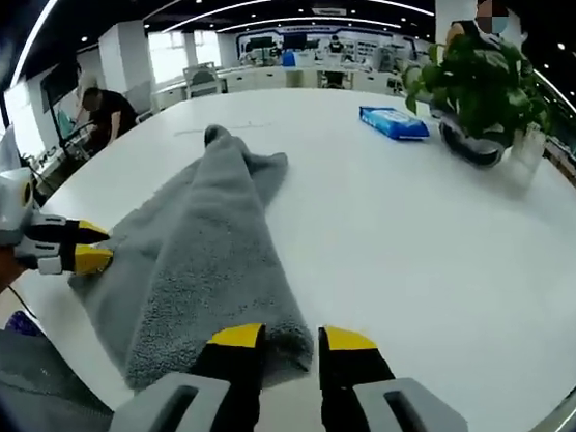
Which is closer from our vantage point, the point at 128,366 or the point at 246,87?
the point at 128,366

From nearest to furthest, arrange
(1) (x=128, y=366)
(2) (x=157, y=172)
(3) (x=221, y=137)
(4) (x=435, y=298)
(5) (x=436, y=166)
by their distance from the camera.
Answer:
(1) (x=128, y=366) → (4) (x=435, y=298) → (3) (x=221, y=137) → (5) (x=436, y=166) → (2) (x=157, y=172)

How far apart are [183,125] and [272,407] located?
2.391 feet

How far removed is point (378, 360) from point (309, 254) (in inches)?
5.50

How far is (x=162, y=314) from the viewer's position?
5.02 inches

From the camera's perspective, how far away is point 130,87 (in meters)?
2.574

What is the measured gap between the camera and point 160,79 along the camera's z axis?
3.786 m

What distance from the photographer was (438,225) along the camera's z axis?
0.724 ft

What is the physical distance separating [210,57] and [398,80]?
217.22 inches

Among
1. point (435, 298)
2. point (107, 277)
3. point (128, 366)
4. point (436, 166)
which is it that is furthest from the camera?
point (436, 166)

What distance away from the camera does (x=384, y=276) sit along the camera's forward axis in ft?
0.589

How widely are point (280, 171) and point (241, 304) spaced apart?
0.214m

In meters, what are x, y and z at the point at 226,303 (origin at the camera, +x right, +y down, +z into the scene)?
(-0.045, 0.063, 0.146)

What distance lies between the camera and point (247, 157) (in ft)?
0.976

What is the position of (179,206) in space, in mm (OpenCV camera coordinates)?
(-145, -13, 268)

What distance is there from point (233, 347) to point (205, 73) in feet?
9.800

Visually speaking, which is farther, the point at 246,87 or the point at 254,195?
the point at 246,87

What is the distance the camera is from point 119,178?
381 millimetres

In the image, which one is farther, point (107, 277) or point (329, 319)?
point (107, 277)

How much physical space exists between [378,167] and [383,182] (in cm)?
4.5

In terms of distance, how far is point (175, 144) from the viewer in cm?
47.7

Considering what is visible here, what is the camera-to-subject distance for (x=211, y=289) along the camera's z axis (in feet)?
0.498

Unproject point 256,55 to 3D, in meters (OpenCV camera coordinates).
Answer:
(-0.800, -4.097, 4.430)
